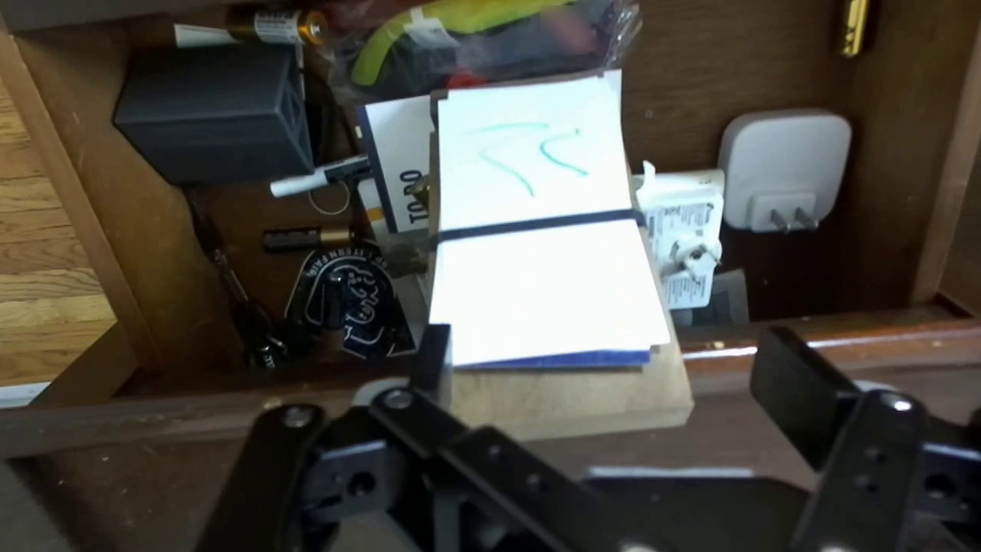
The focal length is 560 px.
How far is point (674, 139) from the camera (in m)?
0.293
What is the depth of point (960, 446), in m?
0.110
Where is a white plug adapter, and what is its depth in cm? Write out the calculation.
Location: (785, 146)
Endpoints: (723, 170), (844, 170)
Size in the image = 844 − 723 = 121 px
Actual size ≈ 6.0 cm
Depth = focal length × actual size ÷ size in the image = 560 × 6.0 ÷ 121 = 27.8 cm
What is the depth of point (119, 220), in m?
0.249
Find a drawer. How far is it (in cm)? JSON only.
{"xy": [733, 58], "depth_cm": 27.5}
